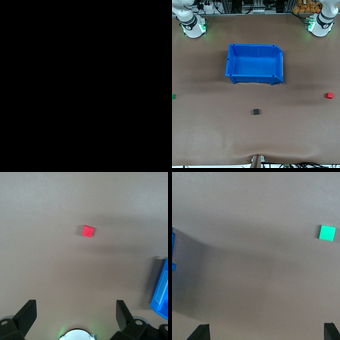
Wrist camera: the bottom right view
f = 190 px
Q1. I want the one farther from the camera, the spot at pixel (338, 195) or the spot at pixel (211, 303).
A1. spot at pixel (211, 303)

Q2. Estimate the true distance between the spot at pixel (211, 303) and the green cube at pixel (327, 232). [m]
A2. 0.424

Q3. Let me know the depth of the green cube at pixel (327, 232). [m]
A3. 0.480

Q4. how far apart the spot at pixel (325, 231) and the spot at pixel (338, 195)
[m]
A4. 0.098

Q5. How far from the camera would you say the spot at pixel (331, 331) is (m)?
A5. 0.125

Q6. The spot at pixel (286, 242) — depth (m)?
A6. 0.539

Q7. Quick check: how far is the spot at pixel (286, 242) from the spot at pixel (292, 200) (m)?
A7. 0.114

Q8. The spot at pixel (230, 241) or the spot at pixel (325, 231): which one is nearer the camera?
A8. spot at pixel (325, 231)

